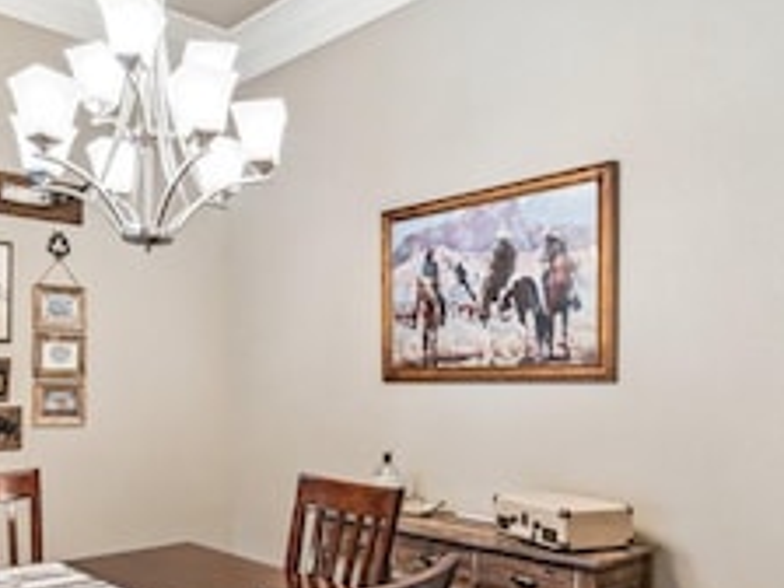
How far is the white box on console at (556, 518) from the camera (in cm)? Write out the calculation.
Endpoints: (494, 514), (635, 529)
Actual span ≈ 40.1 cm
Span in the image = √((635 − 494)² + (529 − 514)²) = 142 px
Focal length ≈ 840 px
Distance from the camera = focal length × actual span ÷ span in the image = 840 × 40.1 ÷ 142 = 237.2 cm
